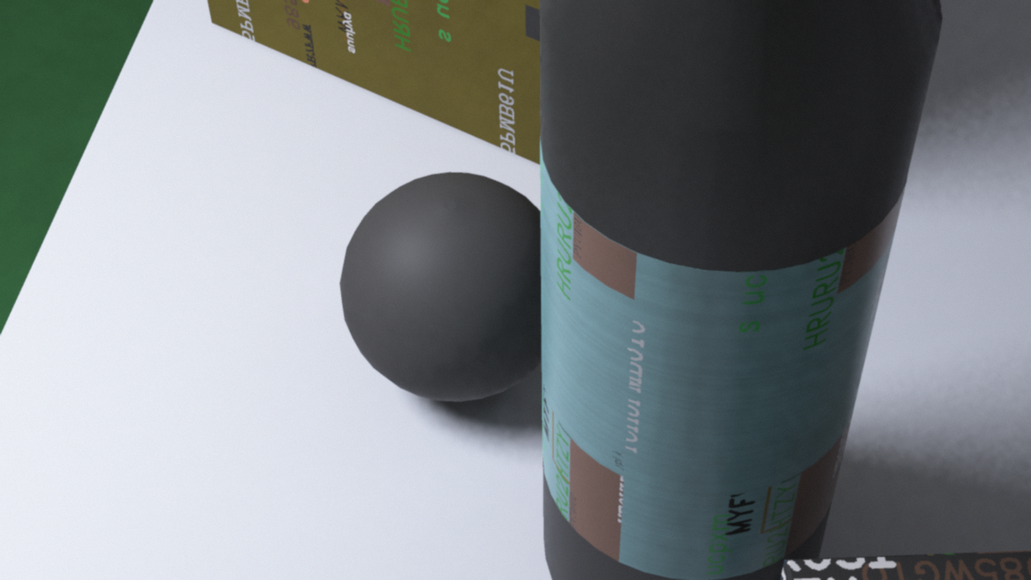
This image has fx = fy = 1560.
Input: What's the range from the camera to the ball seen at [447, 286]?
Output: I'd estimate 421 millimeters.
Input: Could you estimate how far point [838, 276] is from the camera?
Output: Its depth is about 308 millimeters.
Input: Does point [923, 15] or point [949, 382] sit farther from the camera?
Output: Point [949, 382] is further away.
